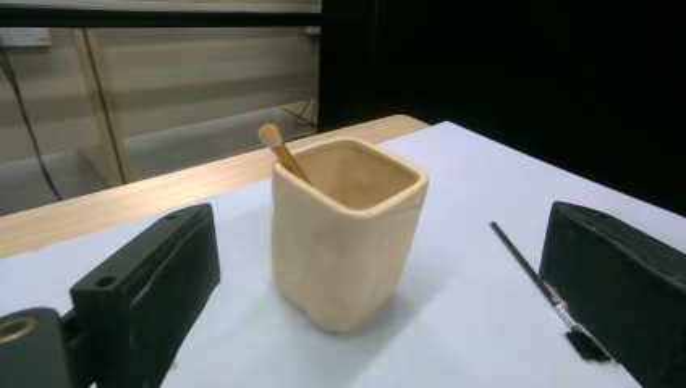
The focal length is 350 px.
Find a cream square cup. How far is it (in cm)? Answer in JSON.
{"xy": [343, 219], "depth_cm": 18.9}
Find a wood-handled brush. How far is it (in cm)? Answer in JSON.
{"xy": [271, 136], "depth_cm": 21.1}
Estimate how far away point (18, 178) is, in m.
1.12
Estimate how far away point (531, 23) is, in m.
1.00
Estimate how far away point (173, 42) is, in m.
1.27
